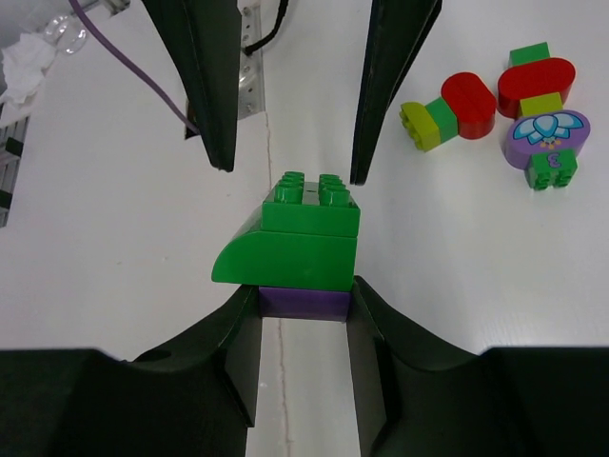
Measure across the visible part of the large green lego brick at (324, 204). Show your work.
True size ≈ 3.0 cm
Edges: (265, 200), (358, 207)
Size in pixels = √((358 - 265)² + (207 - 200)²) = 93 px
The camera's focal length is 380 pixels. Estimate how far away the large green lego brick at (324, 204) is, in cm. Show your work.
Depth = focal length × true size / size in pixels = 380 × 3.0 / 93 = 12.3 cm
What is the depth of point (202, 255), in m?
0.461
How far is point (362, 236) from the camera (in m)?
0.394
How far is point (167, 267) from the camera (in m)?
0.476
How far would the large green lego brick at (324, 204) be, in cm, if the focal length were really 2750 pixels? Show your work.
Depth = focal length × true size / size in pixels = 2750 × 3.0 / 93 = 88.7 cm
